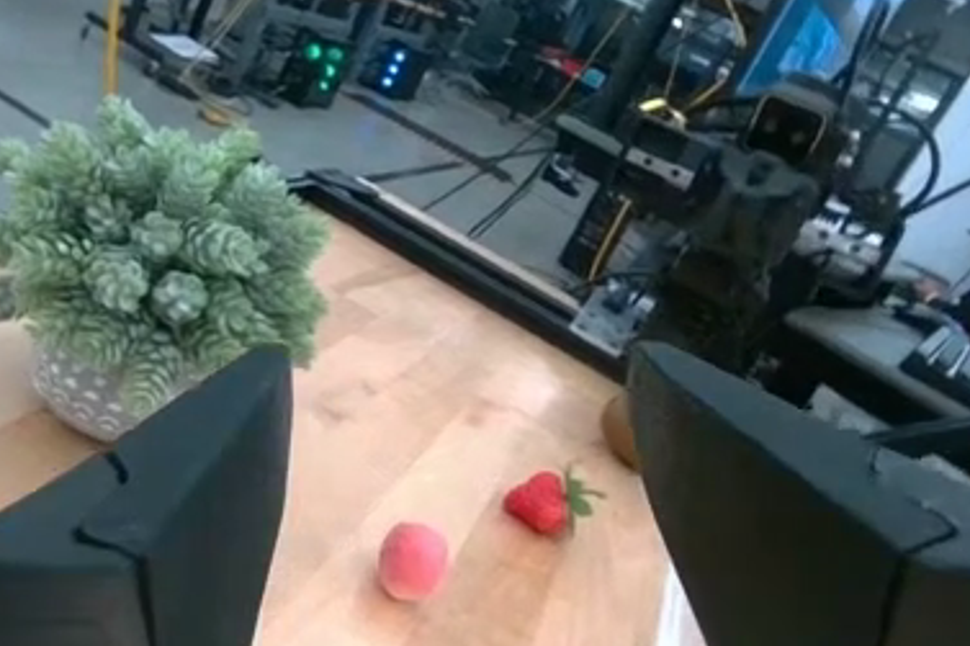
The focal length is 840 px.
direction to move the strawberry located at (x=554, y=495) to reach the spiky green ball plant, left or right: left
In terms of distance from the viewer, the spiky green ball plant is, compared with the strawberry located at (x=554, y=495), closer.
Sliding the strawberry located at (x=554, y=495) over to the spiky green ball plant would move it in the image in this vertical direction: up.
